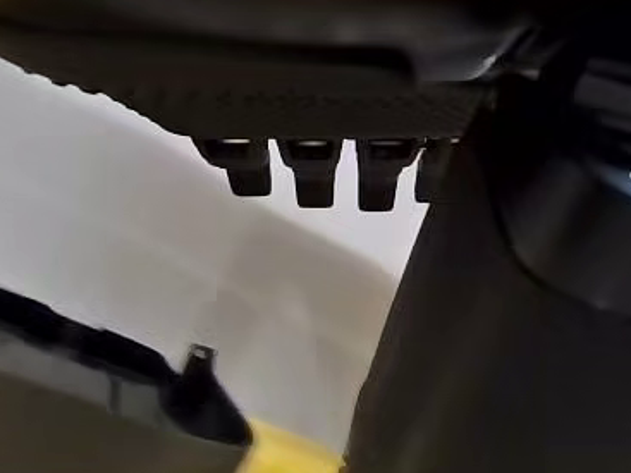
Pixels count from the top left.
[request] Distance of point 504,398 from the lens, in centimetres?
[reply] 6.1 centimetres.
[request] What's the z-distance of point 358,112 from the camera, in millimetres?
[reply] 67 millimetres.
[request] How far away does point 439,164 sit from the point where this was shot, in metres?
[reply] 0.111 metres.
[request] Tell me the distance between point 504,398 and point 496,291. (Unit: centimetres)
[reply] 1.3 centimetres.
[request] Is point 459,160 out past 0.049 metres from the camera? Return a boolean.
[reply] True
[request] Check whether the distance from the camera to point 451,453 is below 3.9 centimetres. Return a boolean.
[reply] False
